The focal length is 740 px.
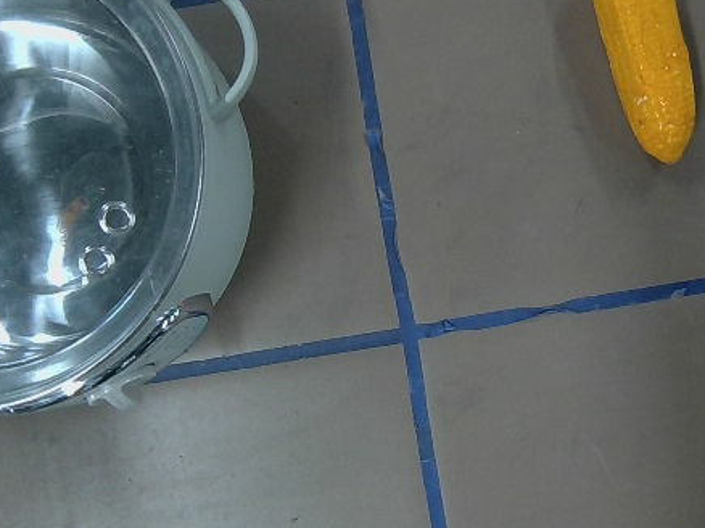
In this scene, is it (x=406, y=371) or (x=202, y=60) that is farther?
(x=406, y=371)

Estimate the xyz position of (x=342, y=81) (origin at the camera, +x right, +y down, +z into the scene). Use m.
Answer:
(-0.007, -0.118, 0.483)

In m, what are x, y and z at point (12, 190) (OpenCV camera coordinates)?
(-0.174, -0.037, 0.390)

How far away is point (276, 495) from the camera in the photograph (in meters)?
0.49

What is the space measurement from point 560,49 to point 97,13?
0.28m

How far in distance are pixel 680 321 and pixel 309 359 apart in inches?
9.51

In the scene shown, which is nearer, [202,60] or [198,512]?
[202,60]

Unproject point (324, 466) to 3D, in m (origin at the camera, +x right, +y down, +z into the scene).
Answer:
(-0.018, 0.133, 0.486)

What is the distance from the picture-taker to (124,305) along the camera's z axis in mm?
356

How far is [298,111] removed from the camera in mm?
485

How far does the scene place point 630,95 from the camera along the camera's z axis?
1.472ft

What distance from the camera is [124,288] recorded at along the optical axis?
1.224 ft

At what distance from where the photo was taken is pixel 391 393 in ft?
1.58

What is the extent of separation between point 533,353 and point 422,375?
74 mm

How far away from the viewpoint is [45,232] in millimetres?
388

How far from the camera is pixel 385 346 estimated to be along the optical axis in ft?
1.58

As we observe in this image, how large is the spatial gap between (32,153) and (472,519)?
0.34m

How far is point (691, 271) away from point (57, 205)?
1.251ft

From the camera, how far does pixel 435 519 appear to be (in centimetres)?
48.2

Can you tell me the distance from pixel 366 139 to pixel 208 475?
9.57 inches

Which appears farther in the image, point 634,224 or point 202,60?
point 634,224
